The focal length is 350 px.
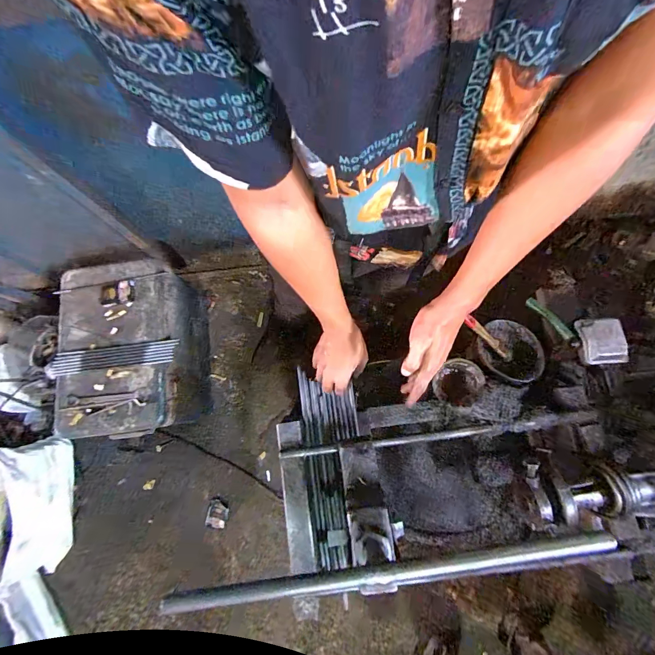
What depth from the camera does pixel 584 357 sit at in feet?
2.139

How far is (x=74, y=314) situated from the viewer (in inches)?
40.01

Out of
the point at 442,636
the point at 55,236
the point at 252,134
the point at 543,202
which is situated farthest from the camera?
the point at 442,636

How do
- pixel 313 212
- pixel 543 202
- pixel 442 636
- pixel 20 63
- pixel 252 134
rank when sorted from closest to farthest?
pixel 252 134
pixel 543 202
pixel 313 212
pixel 20 63
pixel 442 636

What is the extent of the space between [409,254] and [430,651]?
1.249m

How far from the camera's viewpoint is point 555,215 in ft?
1.121

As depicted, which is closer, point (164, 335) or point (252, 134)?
point (252, 134)

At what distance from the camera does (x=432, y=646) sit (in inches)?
42.33

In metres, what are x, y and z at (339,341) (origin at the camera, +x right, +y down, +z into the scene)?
(0.019, 0.021, 0.548)

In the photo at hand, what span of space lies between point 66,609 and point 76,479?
0.577 metres

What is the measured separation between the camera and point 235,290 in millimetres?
1361

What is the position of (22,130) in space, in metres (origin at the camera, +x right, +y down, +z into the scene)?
(-0.526, -0.341, 0.607)

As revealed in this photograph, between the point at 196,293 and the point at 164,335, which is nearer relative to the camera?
the point at 164,335

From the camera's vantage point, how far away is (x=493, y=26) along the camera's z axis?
0.201 meters

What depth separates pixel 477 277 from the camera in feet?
1.302

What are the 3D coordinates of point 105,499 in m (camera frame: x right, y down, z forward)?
(-0.833, 0.646, 1.318)

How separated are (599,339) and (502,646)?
1.036m

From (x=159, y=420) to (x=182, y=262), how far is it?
1.778ft

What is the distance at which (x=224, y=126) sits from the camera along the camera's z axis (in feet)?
0.843

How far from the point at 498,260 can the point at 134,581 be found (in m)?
1.516

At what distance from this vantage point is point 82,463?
4.447ft

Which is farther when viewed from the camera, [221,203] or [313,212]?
[221,203]

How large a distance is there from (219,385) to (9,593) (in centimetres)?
84.2
